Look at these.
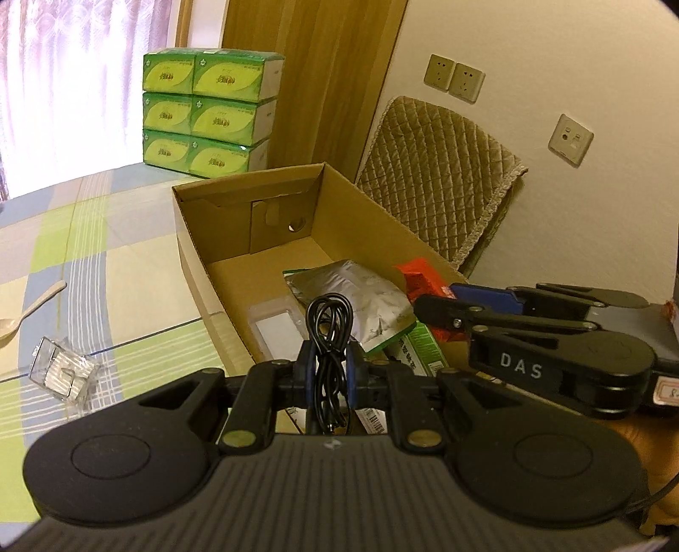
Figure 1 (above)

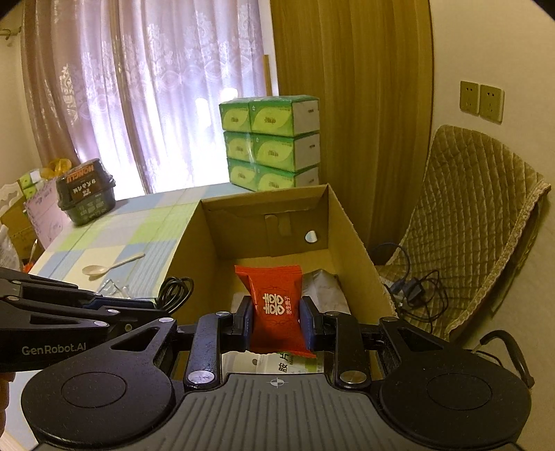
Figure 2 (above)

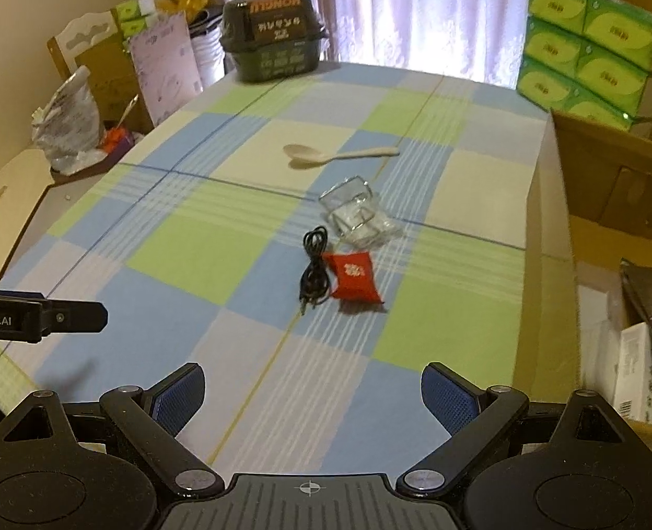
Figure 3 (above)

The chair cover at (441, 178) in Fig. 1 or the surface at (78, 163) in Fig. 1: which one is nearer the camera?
the chair cover at (441, 178) in Fig. 1
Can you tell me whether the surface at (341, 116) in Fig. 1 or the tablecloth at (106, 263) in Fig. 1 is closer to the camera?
the tablecloth at (106, 263) in Fig. 1
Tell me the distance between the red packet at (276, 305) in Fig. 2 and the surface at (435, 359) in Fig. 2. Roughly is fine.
95 millimetres
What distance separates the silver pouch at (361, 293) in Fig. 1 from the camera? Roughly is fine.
337 millimetres
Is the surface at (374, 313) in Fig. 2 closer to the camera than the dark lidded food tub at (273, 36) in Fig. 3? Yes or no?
yes
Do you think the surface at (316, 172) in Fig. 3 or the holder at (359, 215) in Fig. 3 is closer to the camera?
the holder at (359, 215) in Fig. 3
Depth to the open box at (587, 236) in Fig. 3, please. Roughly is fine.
389 millimetres
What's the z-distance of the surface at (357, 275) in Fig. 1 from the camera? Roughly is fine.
357 millimetres
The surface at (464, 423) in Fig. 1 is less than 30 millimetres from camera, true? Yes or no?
no
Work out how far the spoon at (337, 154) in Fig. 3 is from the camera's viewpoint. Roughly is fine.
519 millimetres
